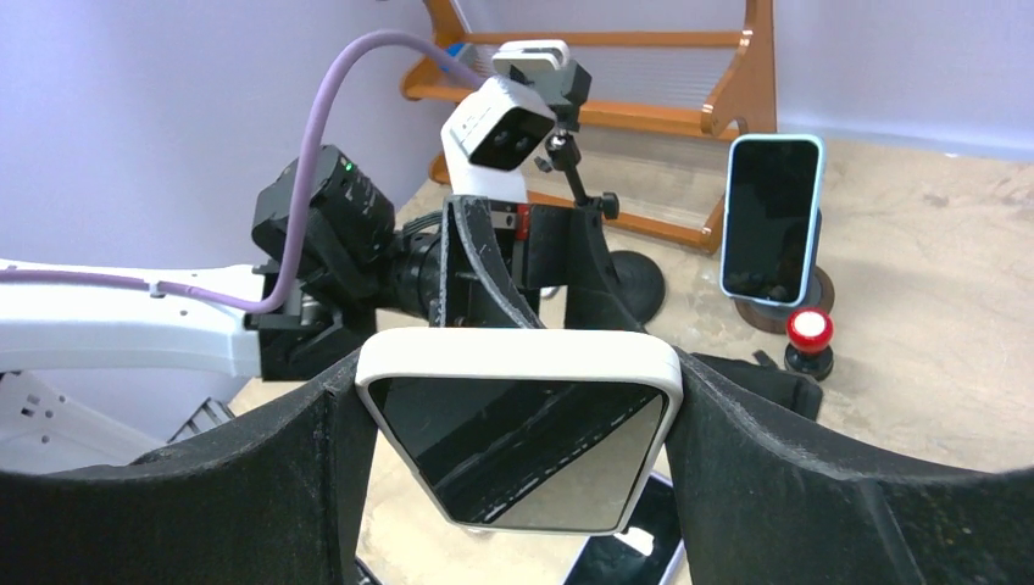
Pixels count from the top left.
Which way should the red knob slide to get closer to the centre of the photo, right or left? Left
Would it be a mistake to say the phone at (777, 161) is smaller than the red knob? Yes
Measured horizontally, which side edge of the photo is a longer distance from the red knob: left or right? Left
